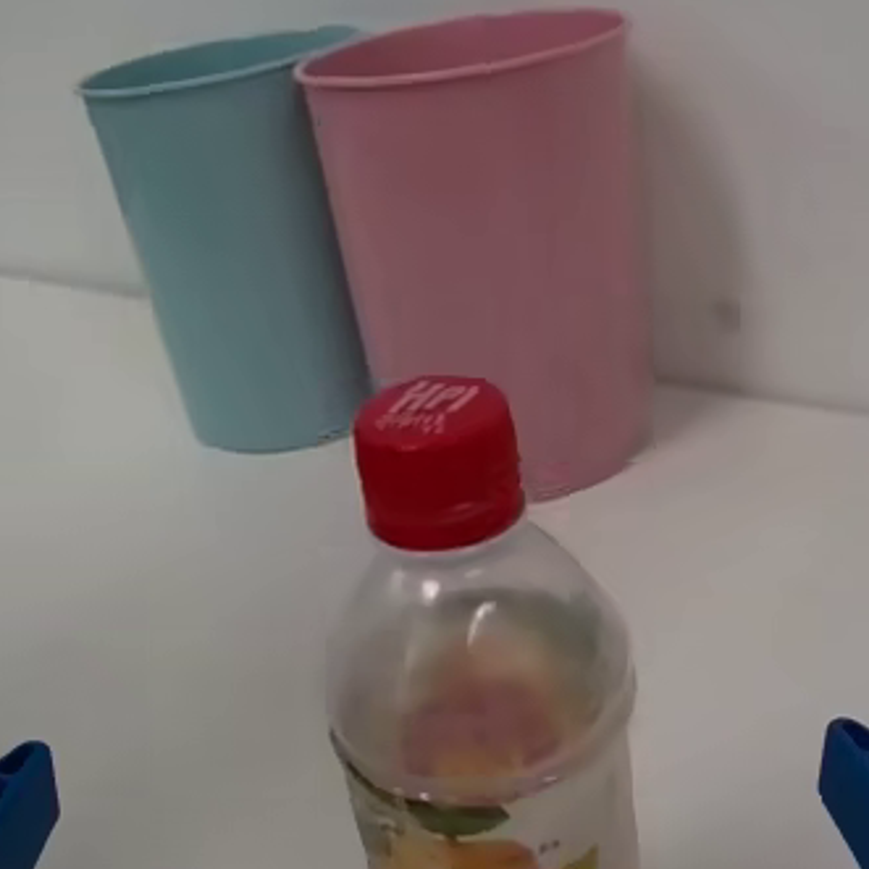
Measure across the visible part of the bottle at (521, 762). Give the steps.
Real size ≈ 6.0 cm
Edges: (345, 776), (627, 754)
Apparent size = √((627 - 345)² + (776 - 754)²) = 283 px
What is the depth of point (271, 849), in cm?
37.2
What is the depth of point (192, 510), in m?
0.586
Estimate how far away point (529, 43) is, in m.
0.549
